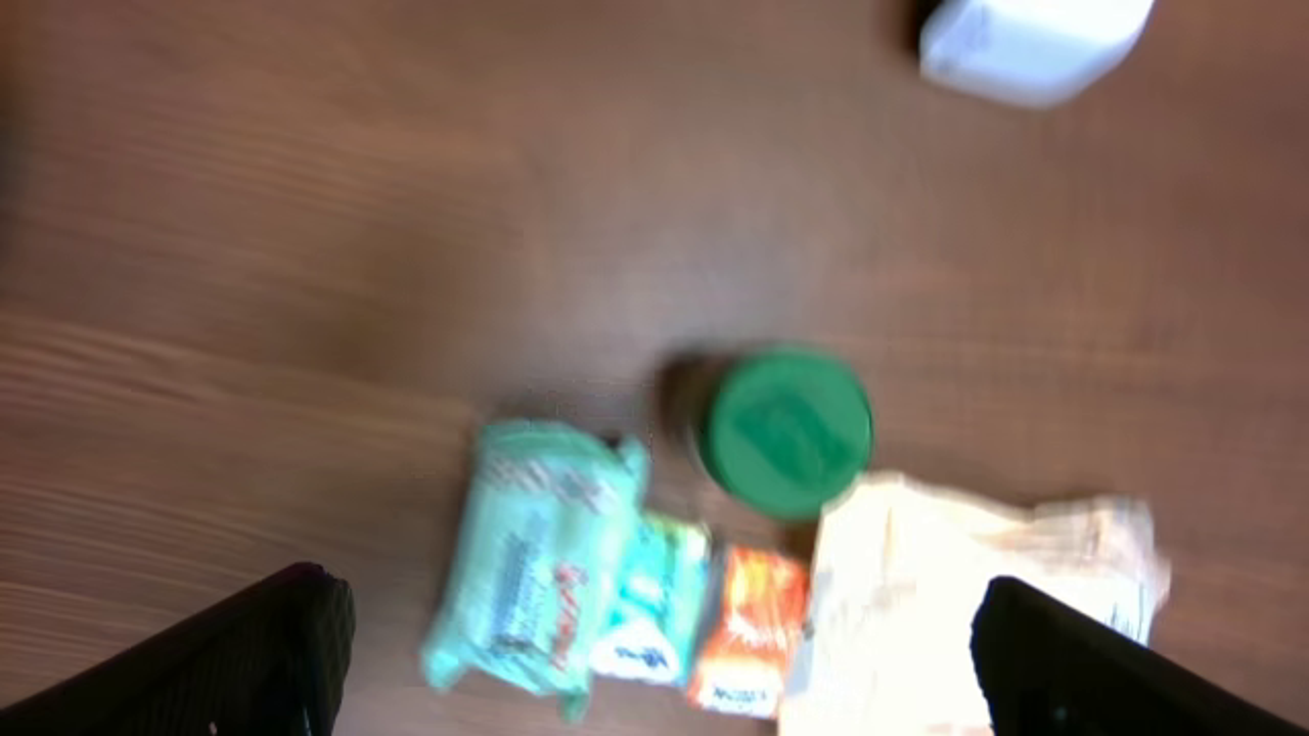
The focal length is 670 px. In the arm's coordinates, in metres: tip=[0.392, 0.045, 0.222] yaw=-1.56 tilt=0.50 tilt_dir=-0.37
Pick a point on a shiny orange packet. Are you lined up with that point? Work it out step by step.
Shiny orange packet: at (739, 681)
Going straight down, the gripper lands at: (562, 447)
Offset right in the image: about 0.085 m
Offset up in the image: about -0.112 m
Image right, in the arm's axes = (cos(yaw), sin(yaw)) = (cos(-1.56), sin(-1.56)) = (0.011, -1.000)
Image up, in the arm's axes = (-sin(yaw), cos(yaw)) = (1.000, 0.011)
Move = offset right * image right + offset up * image up = 0.085 * (0.011, -1.000) + (-0.112) * (1.000, 0.011) = (-0.111, -0.086) m
Goal = tip + move = (0.392, 0.045) + (-0.111, -0.086) = (0.281, -0.041) m
Distance to move = sqrt((-0.111)^2 + (-0.086)^2) = 0.140 m
Lined up (within 0.02 m)? 0.140 >= 0.02, so no
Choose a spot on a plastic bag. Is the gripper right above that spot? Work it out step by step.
Plastic bag: at (557, 483)
Going straight down, the gripper lands at: (562, 447)
Offset right in the image: about -0.002 m
Offset up in the image: about -0.016 m
Image right, in the arm's axes = (cos(yaw), sin(yaw)) = (cos(-1.56), sin(-1.56)) = (0.011, -1.000)
Image up, in the arm's axes = (-sin(yaw), cos(yaw)) = (1.000, 0.011)
Move = offset right * image right + offset up * image up = -0.002 * (0.011, -1.000) + (-0.016) * (1.000, 0.011) = (-0.016, 0.002) m
Goal = tip + move = (0.392, 0.045) + (-0.016, 0.002) = (0.376, 0.047) m
Distance to move = sqrt((-0.016)^2 + 0.002^2) = 0.016 m
Lined up (within 0.02 m)? 0.016 < 0.02, so yes
